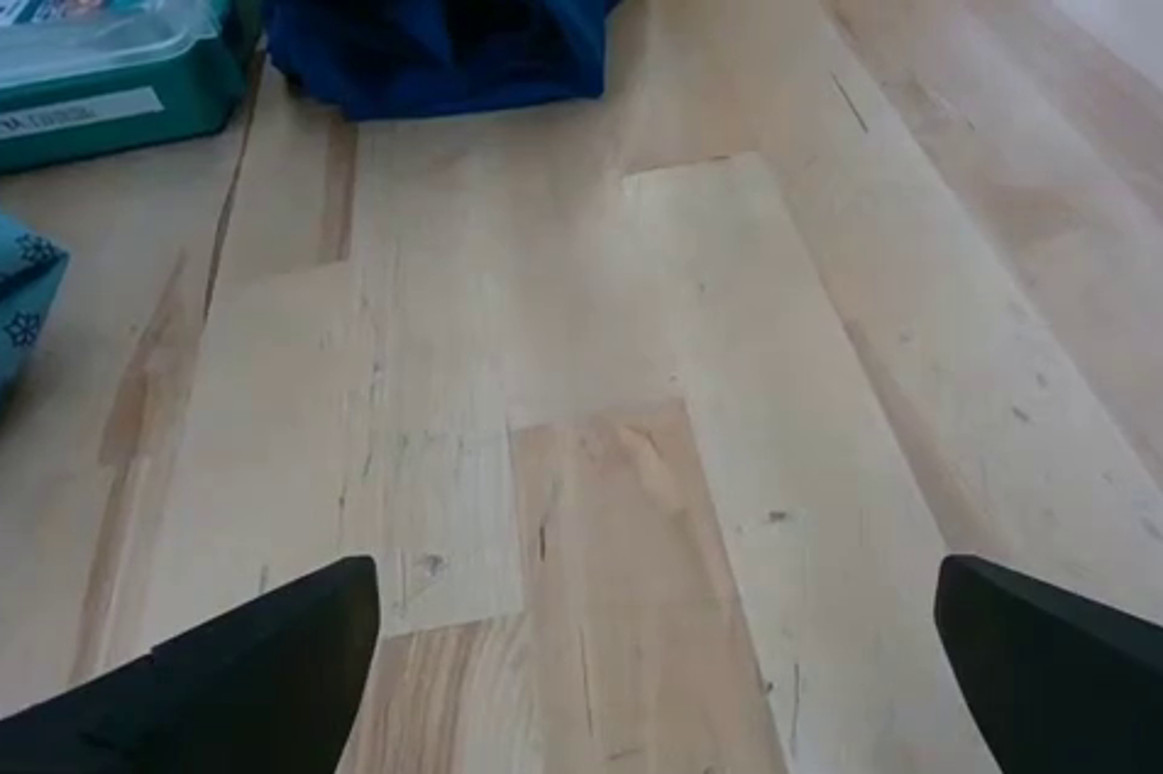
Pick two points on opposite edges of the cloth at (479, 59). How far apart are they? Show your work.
True size ~ 12.1 cm
Edges: (272, 59), (604, 59)
Size in the image = 604 - 272 = 332 px
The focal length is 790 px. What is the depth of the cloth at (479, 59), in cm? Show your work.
Depth = focal length * true size / size in the image = 790 * 12.1 / 332 = 28.8 cm
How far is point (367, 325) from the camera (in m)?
0.224
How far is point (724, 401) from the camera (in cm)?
19.1
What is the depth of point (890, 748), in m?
0.140
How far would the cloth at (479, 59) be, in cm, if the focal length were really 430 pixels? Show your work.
Depth = focal length * true size / size in the image = 430 * 12.1 / 332 = 15.7 cm
